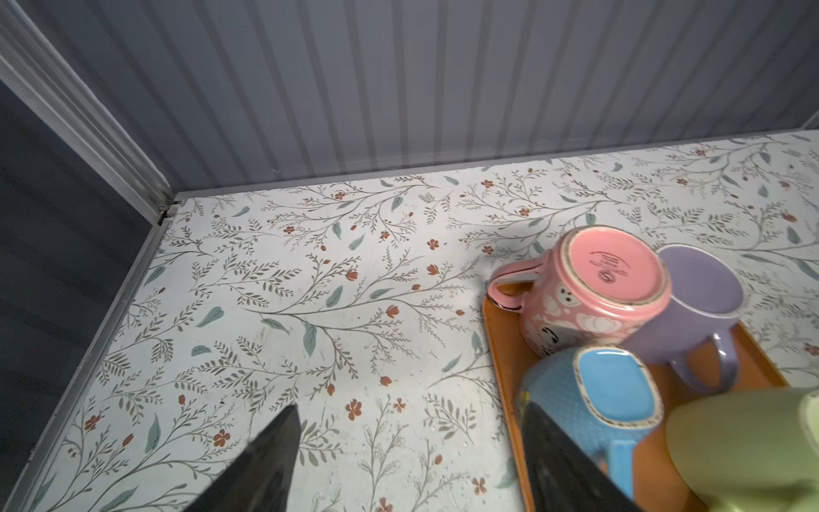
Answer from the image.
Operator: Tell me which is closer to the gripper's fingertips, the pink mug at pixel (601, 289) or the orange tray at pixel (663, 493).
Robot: pink mug
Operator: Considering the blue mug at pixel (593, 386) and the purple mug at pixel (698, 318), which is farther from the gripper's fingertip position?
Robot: purple mug
